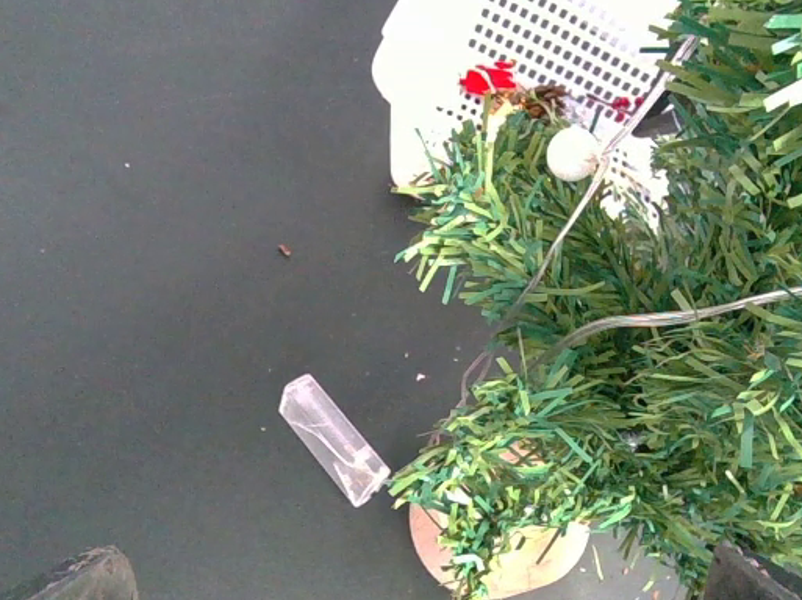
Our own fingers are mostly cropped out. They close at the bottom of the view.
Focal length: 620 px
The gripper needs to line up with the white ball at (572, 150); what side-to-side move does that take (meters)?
0.04 m right

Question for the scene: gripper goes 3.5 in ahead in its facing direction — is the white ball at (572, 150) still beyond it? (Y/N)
Y

